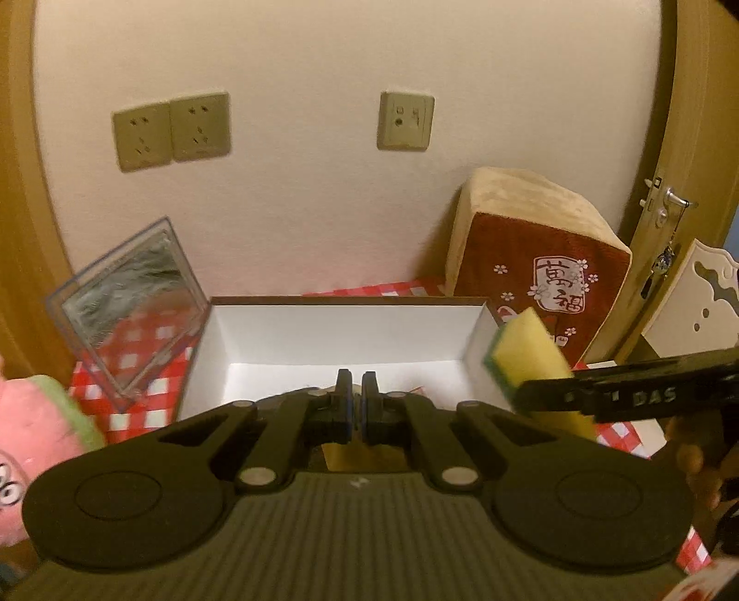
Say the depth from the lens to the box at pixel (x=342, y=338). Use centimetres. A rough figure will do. The box at pixel (x=342, y=338) sits about 44 centimetres away.
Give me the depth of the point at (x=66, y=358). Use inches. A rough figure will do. 15 inches, roughly.
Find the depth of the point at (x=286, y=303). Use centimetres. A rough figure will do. Depth: 40 centimetres.
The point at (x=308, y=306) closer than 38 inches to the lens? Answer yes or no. yes
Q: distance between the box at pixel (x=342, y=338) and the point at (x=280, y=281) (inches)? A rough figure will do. Best guess: 8 inches.
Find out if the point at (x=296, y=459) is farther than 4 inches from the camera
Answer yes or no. no
